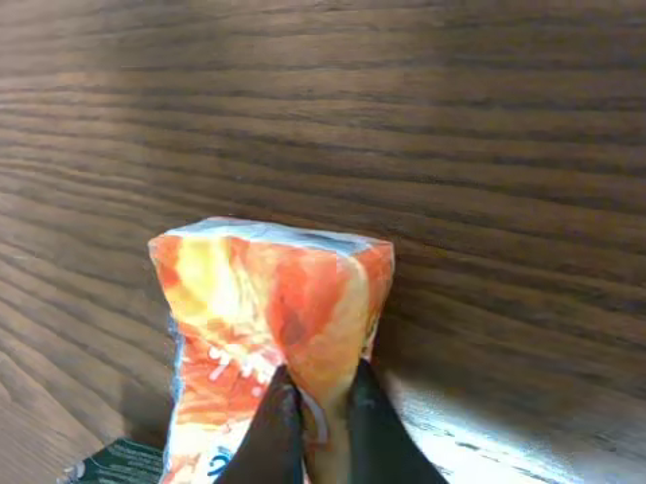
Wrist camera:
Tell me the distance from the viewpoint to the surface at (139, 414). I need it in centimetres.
15.0 cm
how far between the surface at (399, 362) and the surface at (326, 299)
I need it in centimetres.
3.3 cm
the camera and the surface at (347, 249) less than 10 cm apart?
yes
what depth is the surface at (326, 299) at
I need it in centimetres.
8.1 cm
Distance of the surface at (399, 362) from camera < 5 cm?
no
